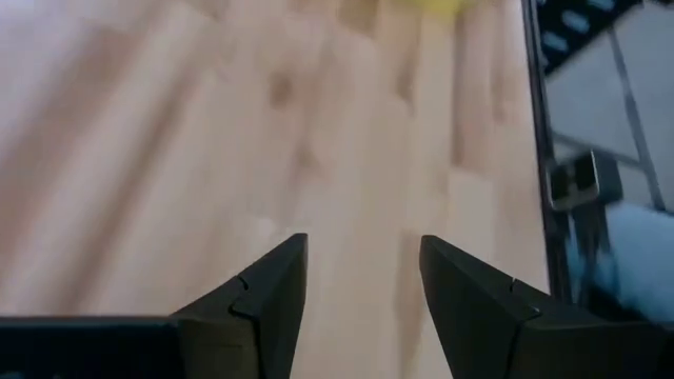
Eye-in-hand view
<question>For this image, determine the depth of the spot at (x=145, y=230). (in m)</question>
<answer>0.202</answer>
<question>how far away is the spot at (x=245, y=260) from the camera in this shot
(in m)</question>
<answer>0.211</answer>
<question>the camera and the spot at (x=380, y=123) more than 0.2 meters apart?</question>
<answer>yes</answer>
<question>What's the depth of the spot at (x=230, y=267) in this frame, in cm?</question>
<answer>20.7</answer>
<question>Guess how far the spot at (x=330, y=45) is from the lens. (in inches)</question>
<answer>11.5</answer>
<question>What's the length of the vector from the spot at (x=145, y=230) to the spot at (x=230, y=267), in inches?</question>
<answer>2.1</answer>
